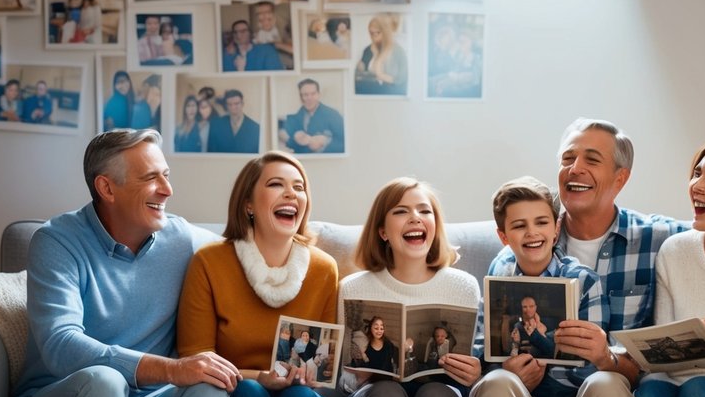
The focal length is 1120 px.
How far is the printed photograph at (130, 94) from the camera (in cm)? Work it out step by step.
Endpoints: (124, 57), (124, 128)
Actual size ≈ 23.5 cm
Size in the image = 128 - 57 = 71 px
Distance from the camera = focal length * actual size / size in the image = 1120 * 23.5 / 71 = 370.7 cm
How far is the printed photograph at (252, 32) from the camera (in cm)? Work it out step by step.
Endpoints: (220, 36), (293, 36)
Actual size ≈ 23.9 cm
Size in the image = 293 - 220 = 73 px
Distance from the camera = focal length * actual size / size in the image = 1120 * 23.9 / 73 = 366.7 cm
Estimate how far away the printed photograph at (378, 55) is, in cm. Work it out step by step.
Endpoints: (381, 13), (380, 95)
Actual size ≈ 27.2 cm
Size in the image = sqrt((381 - 380)^2 + (95 - 13)^2) = 82 px
Distance from the camera = focal length * actual size / size in the image = 1120 * 27.2 / 82 = 371.5 cm
